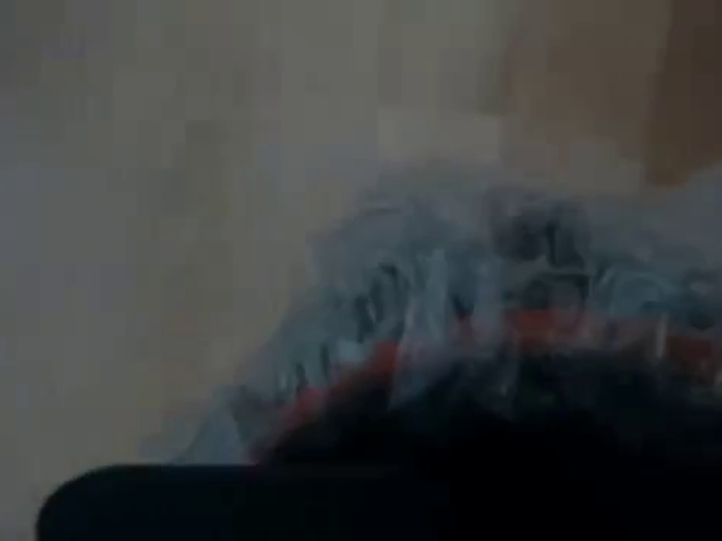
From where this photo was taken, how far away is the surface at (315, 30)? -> 129 millimetres.
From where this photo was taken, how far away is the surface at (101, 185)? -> 145 millimetres.
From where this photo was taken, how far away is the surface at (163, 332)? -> 146 millimetres.
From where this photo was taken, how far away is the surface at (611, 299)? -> 121 millimetres.
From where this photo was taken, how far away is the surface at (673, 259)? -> 118 millimetres.
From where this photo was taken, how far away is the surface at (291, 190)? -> 133 millimetres.
